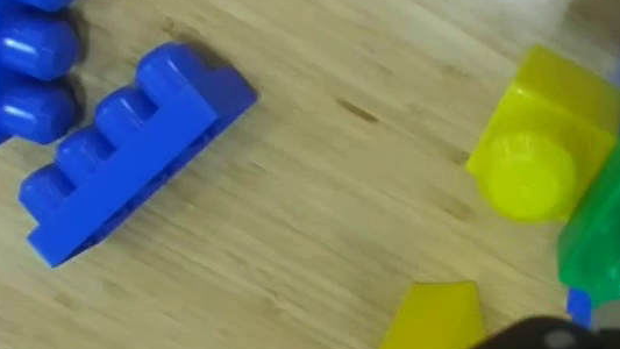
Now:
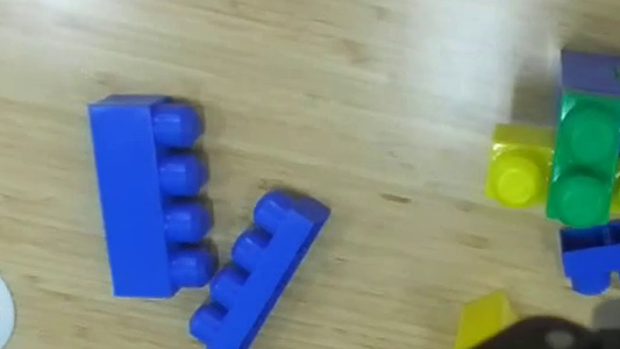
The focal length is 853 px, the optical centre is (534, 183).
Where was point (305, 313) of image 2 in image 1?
[191, 220]
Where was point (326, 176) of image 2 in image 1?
[262, 45]
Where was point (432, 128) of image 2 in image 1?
[437, 28]
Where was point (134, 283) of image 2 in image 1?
out of view
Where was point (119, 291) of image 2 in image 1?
out of view
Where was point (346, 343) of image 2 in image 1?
[239, 275]
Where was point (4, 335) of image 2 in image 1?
out of view
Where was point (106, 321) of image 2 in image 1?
out of view
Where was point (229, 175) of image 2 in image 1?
out of view
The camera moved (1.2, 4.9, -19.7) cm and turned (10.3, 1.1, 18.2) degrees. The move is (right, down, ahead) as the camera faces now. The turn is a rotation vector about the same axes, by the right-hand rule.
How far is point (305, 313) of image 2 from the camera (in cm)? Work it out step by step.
In image 1: (191, 220)
Lens distortion: small
Without the rotation = (191, 220) rotated by (-10.3, -1.1, -18.2) degrees = (214, 489)
Shift in y = 489 - 313 = 176 px
Pixels from centre = 489 - 183 = 306 px
Depth = (focal length · move down - pixels from centre · move ahead) / shift = (853 · 4.9 - 306 · (-19.7)) / 176 = (4179.7 - (-6028.2)) / 176 = 10207.9 / 176 = 58.0 cm
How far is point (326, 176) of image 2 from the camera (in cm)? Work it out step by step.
In image 1: (262, 45)
Lens distortion: small
Without the rotation = (262, 45) rotated by (-10.3, -1.1, -18.2) degrees = (240, 291)
Shift in y = 291 - 176 = 115 px
Pixels from centre = 291 - 183 = 108 px
Depth = (focal length · move down - pixels from centre · move ahead) / shift = (853 · 4.9 - 108 · (-19.7)) / 115 = (4179.7 - (-2127.6)) / 115 = 6307.3 / 115 = 54.8 cm
